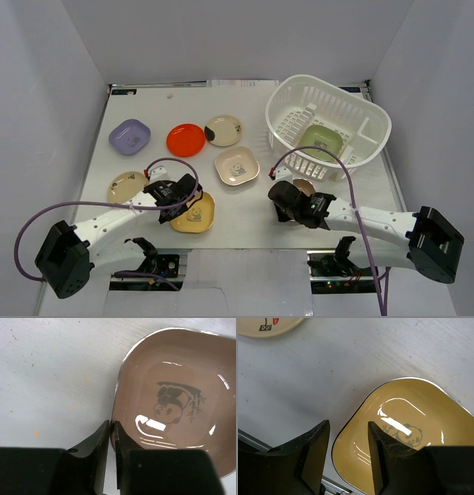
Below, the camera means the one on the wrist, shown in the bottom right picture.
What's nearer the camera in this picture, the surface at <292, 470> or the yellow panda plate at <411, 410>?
The surface at <292, 470> sits closer.
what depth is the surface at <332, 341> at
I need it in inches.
Approximately 6.3 inches.
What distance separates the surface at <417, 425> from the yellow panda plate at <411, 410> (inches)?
approx 0.9 inches
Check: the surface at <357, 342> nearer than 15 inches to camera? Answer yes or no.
yes
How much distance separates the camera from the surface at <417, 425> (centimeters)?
18.0 centimeters.
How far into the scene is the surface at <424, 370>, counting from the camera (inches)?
The camera is 6.3 inches from the surface at <424, 370>.
